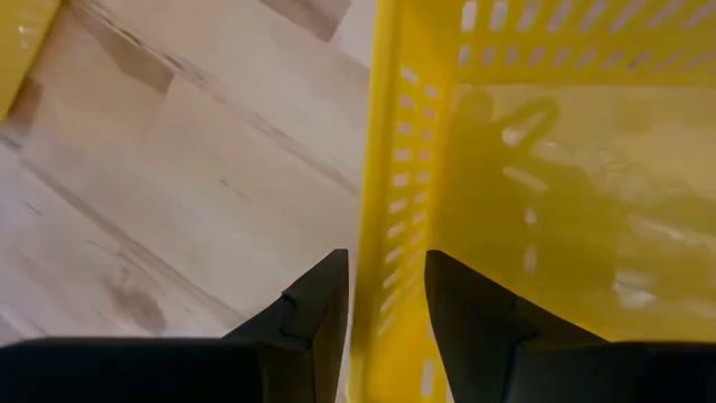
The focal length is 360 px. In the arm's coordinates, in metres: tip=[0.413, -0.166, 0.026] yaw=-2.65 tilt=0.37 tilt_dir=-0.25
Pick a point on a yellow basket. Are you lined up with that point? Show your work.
Yellow basket: pixel (540, 168)
Where the gripper would land: (394, 267)
Offset right in the picture ≈ 0.044 m
Offset up in the picture ≈ 0.030 m
Picture right, in the arm's axes = (cos(yaw), sin(yaw)) = (cos(-2.65), sin(-2.65)) = (-0.882, -0.472)
Picture up, in the arm's axes = (-sin(yaw), cos(yaw)) = (0.472, -0.882)
Move = offset right × picture right + offset up × picture up = 0.044 × (-0.882, -0.472) + 0.030 × (0.472, -0.882) = (-0.025, -0.047) m
Goal = tip + move = (0.413, -0.166) + (-0.025, -0.047) = (0.388, -0.213) m
Distance to move = √((-0.025)² + (-0.047)²) = 0.053 m
Lined up (within 0.02 m)? 0.053 ≥ 0.02, so no
